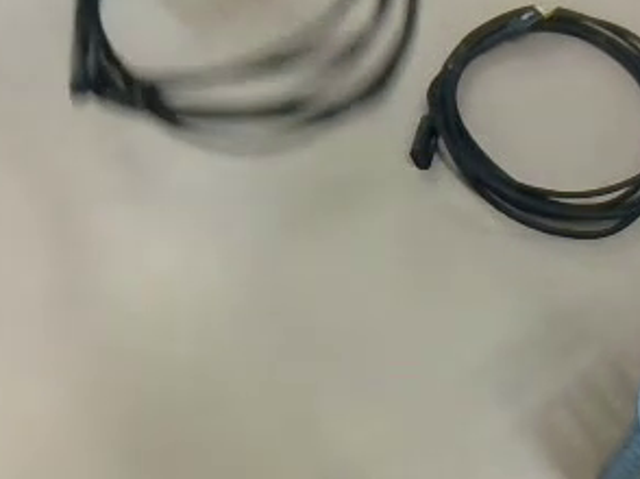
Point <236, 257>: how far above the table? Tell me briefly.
Point <236, 257> is 0.0 inches above the table.

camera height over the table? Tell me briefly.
The lens's height over the table is 15.9 inches.

